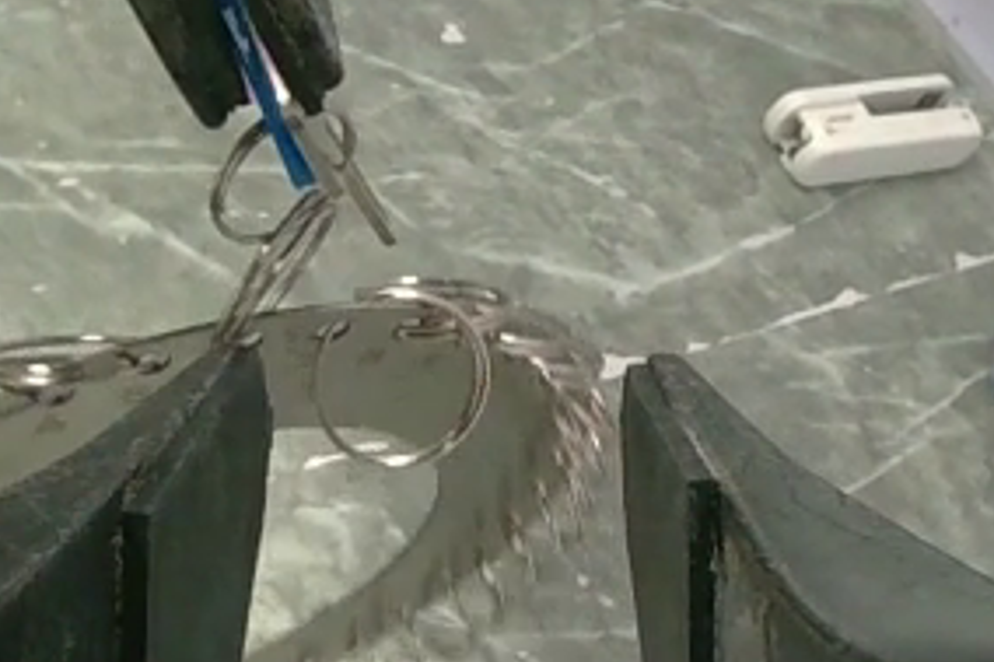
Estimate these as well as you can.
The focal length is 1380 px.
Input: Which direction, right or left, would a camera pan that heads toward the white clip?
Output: right
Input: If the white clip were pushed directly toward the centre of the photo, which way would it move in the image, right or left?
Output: left
